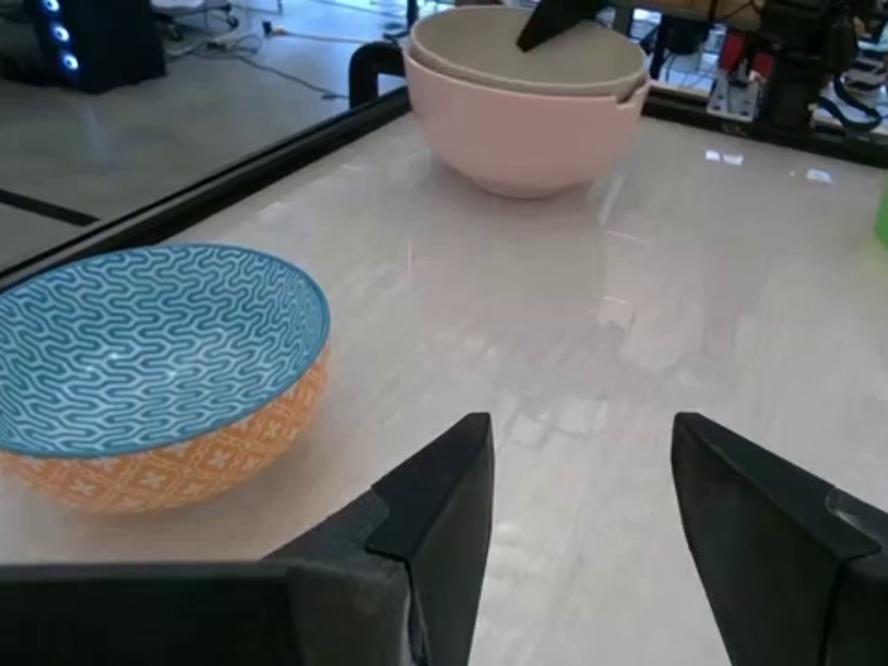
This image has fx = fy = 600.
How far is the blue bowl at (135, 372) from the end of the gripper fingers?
I estimate 8.6 in.
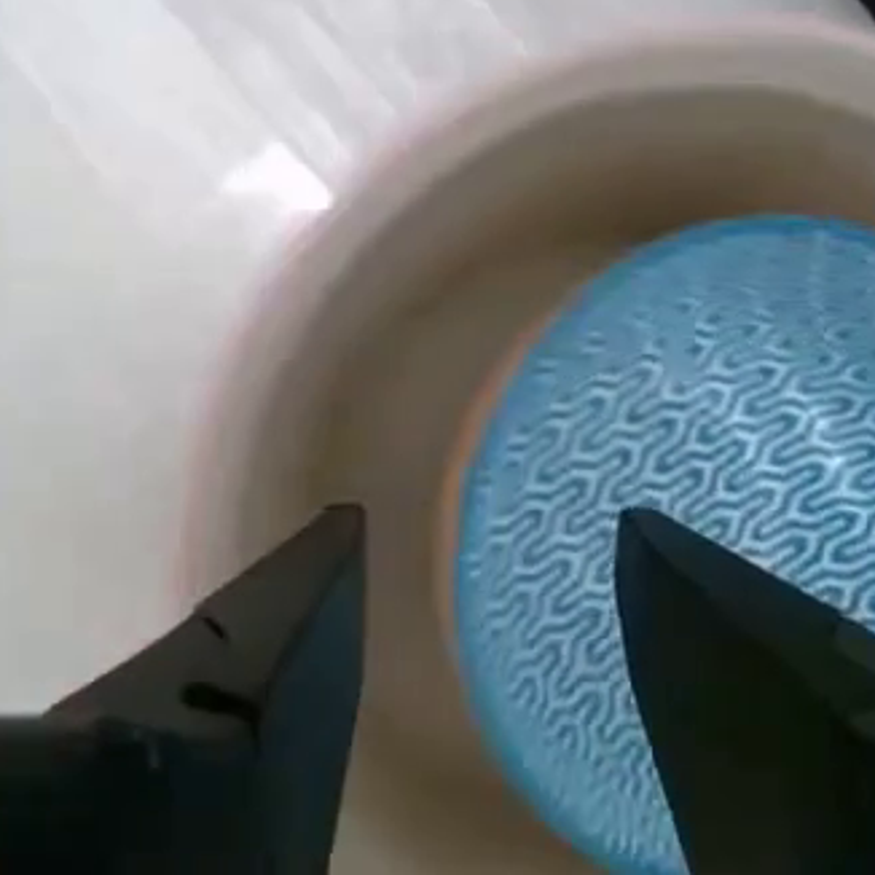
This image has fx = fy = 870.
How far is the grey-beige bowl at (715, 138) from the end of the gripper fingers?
I estimate 4.1 in.
